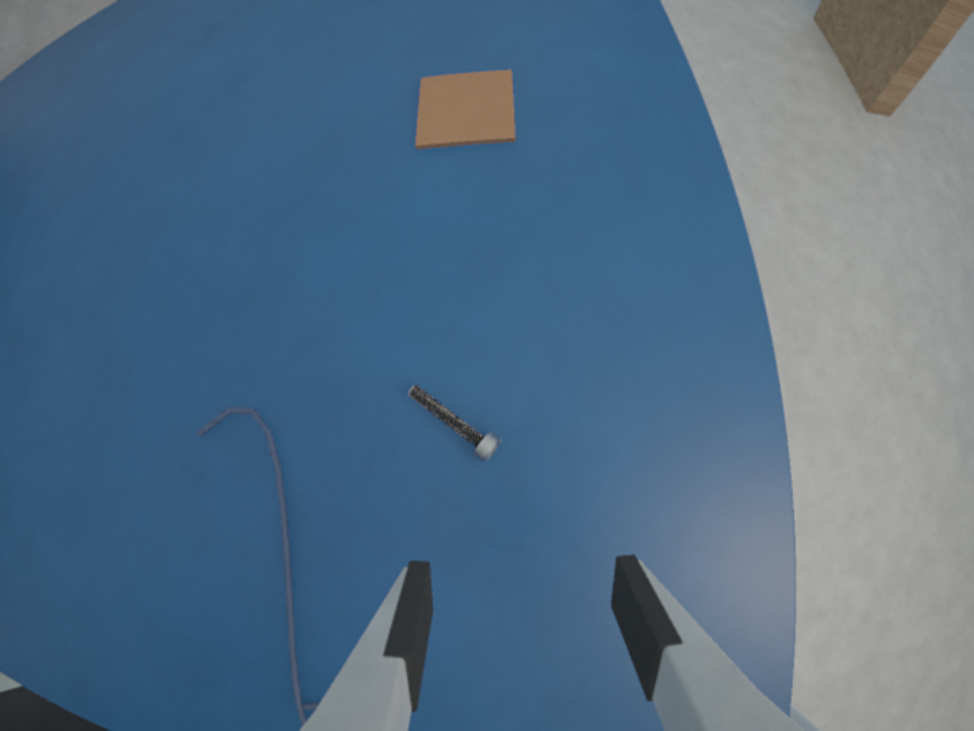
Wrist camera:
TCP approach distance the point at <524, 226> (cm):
16.2
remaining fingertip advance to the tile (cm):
19.3
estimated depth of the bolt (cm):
25.1
